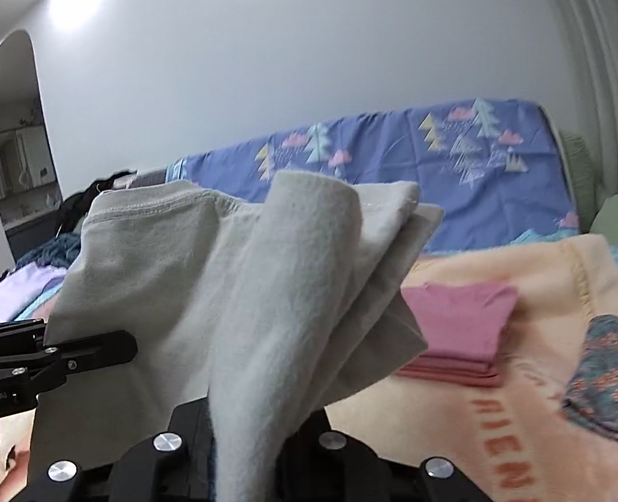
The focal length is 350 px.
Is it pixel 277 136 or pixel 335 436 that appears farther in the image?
pixel 277 136

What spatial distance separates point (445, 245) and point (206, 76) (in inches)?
45.43

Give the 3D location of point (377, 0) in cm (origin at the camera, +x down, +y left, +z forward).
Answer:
(-99.8, -31.5, 111.4)

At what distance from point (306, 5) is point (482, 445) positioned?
1491 millimetres

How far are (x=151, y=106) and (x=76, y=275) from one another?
1.580 meters

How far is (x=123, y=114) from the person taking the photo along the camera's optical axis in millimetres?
1479

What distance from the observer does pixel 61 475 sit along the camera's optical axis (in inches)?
1.99

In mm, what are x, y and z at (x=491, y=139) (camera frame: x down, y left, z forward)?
(-376, -617, 1009)

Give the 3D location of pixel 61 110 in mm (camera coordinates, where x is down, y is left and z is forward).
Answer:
(-892, 1410, 1565)

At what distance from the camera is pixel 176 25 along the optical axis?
1.283 m

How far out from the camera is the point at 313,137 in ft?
3.919

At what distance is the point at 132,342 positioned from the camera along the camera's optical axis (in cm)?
14.8

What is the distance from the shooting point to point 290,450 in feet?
0.250

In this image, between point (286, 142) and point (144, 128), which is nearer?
point (286, 142)

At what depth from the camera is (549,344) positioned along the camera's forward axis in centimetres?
39.6

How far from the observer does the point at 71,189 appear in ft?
5.659

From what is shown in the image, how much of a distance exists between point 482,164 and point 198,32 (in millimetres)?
1256

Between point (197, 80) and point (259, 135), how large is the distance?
0.398 metres

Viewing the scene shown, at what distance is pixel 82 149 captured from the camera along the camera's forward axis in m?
1.614

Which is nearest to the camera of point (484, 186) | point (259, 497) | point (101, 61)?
point (259, 497)

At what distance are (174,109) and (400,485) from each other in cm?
162.9

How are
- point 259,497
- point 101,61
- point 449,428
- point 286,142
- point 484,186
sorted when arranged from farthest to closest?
1. point 101,61
2. point 286,142
3. point 484,186
4. point 449,428
5. point 259,497
